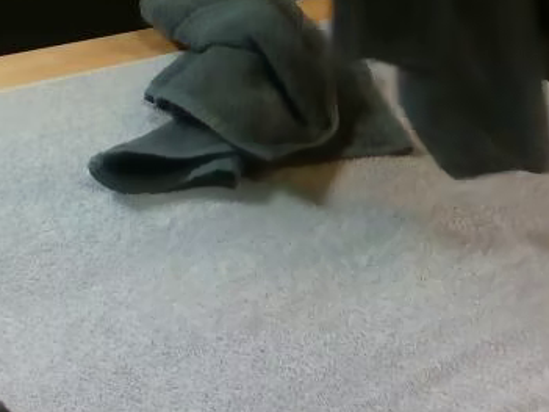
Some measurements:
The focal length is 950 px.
the point at column 152, row 252 to the crumpled dark grey-green towel at column 241, row 90 straight line: 17.0 centimeters.
the point at column 335, row 354 to the point at column 30, row 179 straight line: 26.4 centimeters.
the point at column 501, row 10 to the point at column 25, row 102 straight line: 41.0 centimeters.
the point at column 96, row 180 to the point at column 168, row 265 straight line: 10.4 centimeters.
farther-by the crumpled dark grey-green towel at column 241, row 90 vs the point at column 152, row 252: 10.5 centimeters.
lens-to-point at column 335, row 354 distance: 57.8 centimeters.
the point at column 25, row 102 distance from lens: 76.6 centimeters.
camera range to the point at column 501, row 10: 51.1 centimeters.
